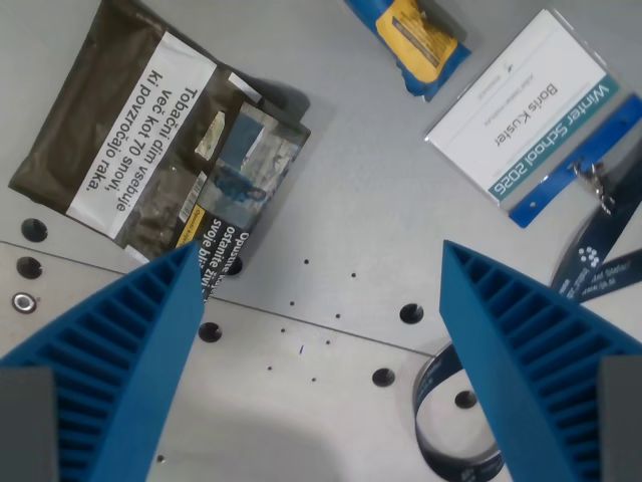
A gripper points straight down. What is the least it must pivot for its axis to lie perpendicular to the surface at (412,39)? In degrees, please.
7°

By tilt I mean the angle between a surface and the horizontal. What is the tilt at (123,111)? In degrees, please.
1°

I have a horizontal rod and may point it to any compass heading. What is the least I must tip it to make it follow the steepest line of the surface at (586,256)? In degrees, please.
13°

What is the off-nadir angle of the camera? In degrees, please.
24°

